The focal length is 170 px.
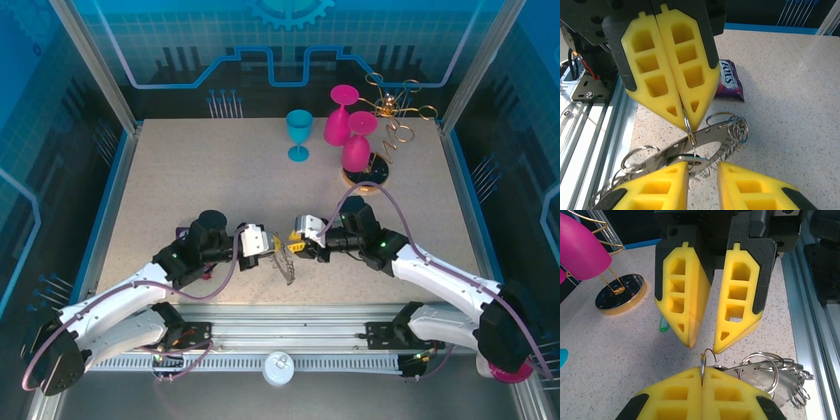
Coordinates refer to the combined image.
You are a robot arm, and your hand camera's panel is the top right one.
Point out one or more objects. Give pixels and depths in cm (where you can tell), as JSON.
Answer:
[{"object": "keyring", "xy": [694, 150]}, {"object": "purple packet", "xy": [730, 80], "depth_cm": 37.9}]

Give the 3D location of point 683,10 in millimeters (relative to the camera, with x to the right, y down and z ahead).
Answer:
(-9, -50, 88)

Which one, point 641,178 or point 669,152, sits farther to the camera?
point 669,152

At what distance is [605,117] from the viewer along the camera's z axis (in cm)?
32.0

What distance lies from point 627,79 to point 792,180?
0.302m

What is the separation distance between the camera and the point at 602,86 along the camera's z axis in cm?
35.7

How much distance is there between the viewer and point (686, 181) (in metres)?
0.081

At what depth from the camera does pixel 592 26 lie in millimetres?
101

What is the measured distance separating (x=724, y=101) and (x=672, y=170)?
306mm

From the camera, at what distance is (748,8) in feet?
2.044

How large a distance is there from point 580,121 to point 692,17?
314 mm

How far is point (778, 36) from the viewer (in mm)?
606

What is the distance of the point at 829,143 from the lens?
0.334 meters

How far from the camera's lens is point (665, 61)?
0.290 feet

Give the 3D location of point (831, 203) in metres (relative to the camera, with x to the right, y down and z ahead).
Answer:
(0.201, 0.150, 0.263)

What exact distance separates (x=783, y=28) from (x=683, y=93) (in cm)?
73.8

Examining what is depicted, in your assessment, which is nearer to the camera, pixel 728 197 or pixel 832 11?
pixel 728 197

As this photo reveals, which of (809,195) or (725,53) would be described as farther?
(725,53)
